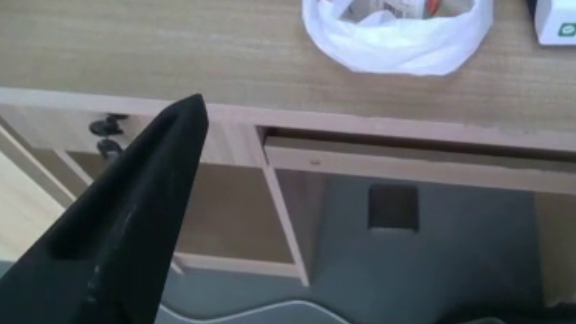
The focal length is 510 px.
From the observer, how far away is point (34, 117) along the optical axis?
0.585m

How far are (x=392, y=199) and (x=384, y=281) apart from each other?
0.191 meters

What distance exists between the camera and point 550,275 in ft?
3.273

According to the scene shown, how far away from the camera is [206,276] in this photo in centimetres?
115.7

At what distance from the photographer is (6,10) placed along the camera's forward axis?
572mm

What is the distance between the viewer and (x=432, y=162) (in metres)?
0.541

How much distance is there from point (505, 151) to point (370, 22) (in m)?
0.211

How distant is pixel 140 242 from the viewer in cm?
9.5

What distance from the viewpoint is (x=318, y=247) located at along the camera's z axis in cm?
115.3

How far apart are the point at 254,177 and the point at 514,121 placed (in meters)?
0.722

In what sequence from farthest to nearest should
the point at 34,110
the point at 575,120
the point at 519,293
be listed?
the point at 519,293, the point at 34,110, the point at 575,120

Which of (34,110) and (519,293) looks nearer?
(34,110)

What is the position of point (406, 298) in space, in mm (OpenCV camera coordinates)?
(248, 286, 1074)

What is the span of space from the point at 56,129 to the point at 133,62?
145mm

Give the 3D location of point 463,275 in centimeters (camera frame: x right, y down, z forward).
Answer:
(37.6, 24.4, 108.4)

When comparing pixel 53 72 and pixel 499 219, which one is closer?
pixel 53 72

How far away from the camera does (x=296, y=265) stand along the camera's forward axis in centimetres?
102.6

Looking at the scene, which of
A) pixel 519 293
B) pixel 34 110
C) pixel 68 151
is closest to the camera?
pixel 34 110

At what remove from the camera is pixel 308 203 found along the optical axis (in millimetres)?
968

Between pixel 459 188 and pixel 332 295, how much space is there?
0.386 meters

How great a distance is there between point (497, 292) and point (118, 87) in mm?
885

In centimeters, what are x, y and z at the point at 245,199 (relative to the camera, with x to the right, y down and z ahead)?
(-8.6, 7.7, 109.4)

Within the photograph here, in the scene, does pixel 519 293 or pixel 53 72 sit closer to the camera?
pixel 53 72
